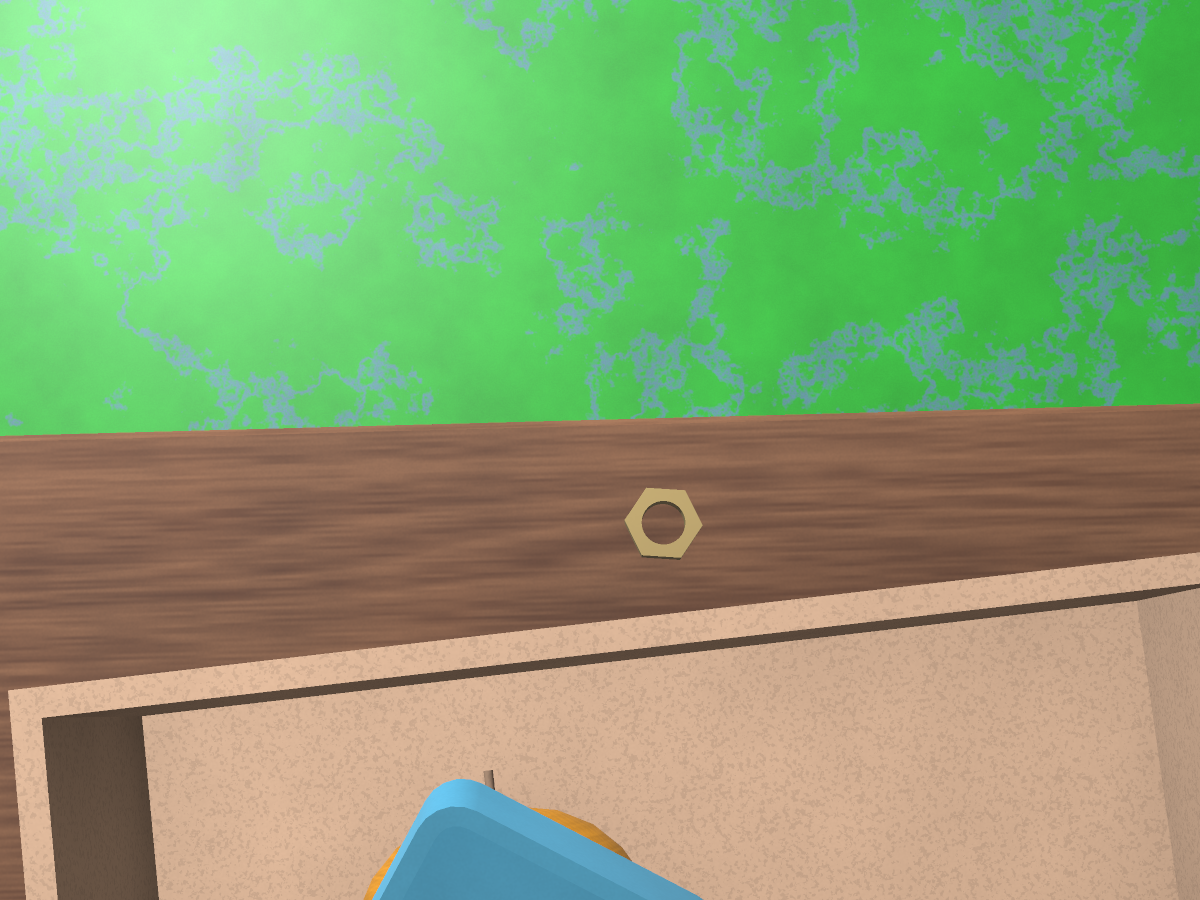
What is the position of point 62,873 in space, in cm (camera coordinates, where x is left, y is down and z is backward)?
(12.7, 10.0, -54.9)

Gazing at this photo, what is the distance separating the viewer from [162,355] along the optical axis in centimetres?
138.3

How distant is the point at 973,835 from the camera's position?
0.658m

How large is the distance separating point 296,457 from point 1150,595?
0.243m

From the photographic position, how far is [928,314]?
1383 mm

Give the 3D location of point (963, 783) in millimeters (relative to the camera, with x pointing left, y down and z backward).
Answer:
(-103, 94, -659)

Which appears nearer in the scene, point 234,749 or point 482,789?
point 482,789

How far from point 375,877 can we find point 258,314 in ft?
2.665

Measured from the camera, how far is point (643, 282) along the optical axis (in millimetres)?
1386

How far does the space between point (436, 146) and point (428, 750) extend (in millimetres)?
783

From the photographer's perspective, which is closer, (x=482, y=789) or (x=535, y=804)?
(x=482, y=789)

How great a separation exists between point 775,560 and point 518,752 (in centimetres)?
9.2

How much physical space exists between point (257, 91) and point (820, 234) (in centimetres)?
34.9

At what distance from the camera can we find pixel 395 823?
2.162 feet

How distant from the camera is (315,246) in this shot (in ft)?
4.559

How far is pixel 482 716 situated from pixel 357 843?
50 mm

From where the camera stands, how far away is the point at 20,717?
546 mm

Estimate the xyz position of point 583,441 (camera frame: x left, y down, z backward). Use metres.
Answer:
(0.005, -0.002, -0.674)

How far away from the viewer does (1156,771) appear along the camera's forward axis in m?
0.659

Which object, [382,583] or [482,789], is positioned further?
[382,583]

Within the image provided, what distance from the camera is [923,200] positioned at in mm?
1390
